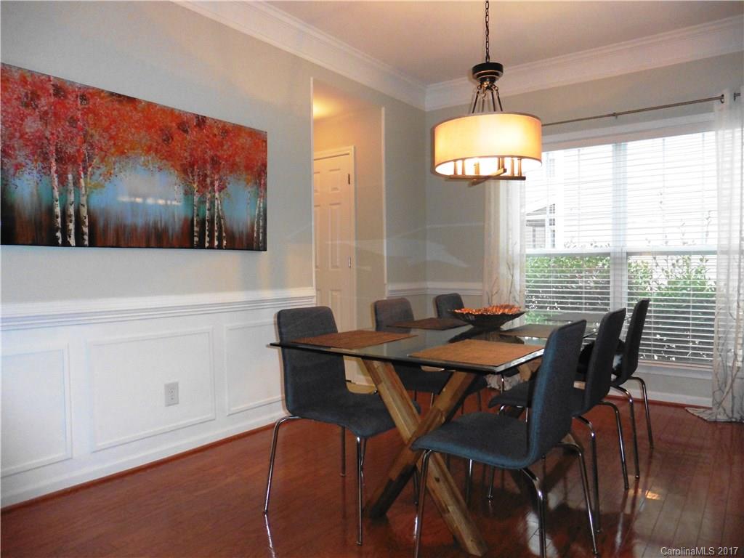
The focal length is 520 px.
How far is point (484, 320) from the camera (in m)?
2.537
